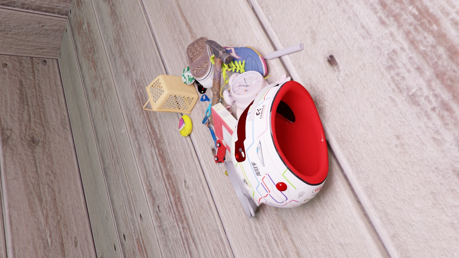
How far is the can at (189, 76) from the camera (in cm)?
130.6
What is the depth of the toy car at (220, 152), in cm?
120.6
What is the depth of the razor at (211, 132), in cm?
126.3
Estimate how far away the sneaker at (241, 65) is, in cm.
106.7
